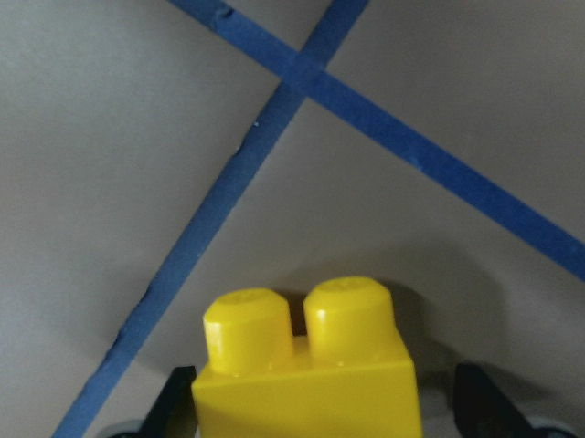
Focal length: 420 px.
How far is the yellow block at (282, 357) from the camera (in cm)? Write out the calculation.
True size ≈ 5.9 cm
Opposite edges: (209, 357), (409, 357)
Size in pixels = 409 - 209 = 200 px
Depth = focal length * true size / size in pixels = 420 * 5.9 / 200 = 12.4 cm
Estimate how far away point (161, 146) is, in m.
0.147
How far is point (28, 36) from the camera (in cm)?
14.7
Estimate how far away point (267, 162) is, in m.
0.145
